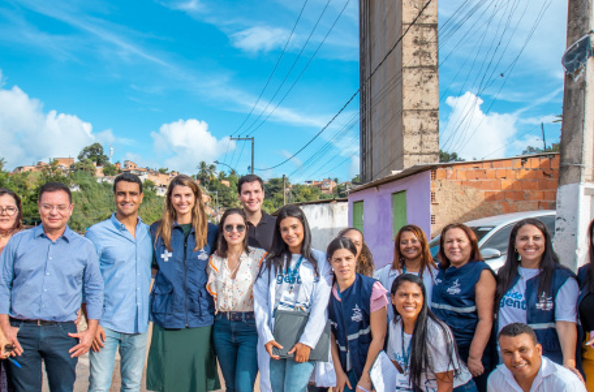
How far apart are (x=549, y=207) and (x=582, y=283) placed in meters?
8.92

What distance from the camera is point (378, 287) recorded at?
326 cm

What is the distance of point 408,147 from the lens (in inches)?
503

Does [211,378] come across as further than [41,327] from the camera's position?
Yes

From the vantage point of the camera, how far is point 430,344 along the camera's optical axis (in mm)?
2958

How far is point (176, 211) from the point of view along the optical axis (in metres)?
3.67

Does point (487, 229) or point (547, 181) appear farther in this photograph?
point (547, 181)

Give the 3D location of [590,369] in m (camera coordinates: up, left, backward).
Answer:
(-1.00, -1.65, -2.88)

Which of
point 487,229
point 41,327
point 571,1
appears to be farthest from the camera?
point 487,229

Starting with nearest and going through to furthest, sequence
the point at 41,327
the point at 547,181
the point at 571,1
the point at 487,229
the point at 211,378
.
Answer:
the point at 41,327, the point at 211,378, the point at 571,1, the point at 487,229, the point at 547,181

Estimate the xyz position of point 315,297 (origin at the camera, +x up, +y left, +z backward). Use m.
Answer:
(-0.68, -0.12, -3.22)

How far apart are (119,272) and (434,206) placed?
875 cm

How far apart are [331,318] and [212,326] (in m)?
0.87

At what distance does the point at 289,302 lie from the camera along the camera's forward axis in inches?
129

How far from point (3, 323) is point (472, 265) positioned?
3.01m

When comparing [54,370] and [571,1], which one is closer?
[54,370]

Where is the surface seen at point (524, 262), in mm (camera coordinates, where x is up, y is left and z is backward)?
(-430, -1391, -3176)

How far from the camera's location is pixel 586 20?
5.82 meters

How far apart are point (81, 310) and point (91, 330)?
0.23m

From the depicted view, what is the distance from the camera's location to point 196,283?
137 inches

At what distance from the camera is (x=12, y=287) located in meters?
3.04

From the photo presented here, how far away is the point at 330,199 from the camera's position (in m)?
27.4

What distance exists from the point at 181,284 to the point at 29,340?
1056mm
